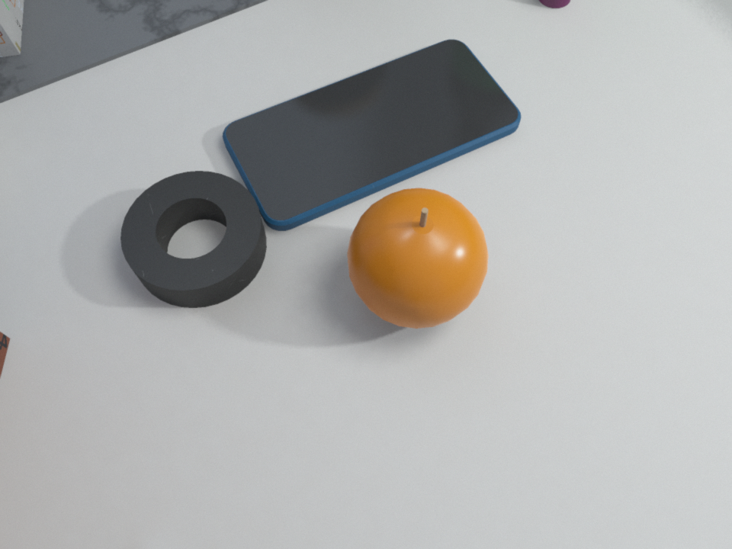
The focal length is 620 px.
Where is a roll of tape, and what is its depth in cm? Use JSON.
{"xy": [181, 210], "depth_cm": 29.2}
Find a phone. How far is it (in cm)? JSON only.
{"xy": [367, 133], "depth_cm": 31.8}
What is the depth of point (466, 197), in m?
0.310
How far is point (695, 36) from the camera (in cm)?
36.2
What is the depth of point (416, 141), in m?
0.316
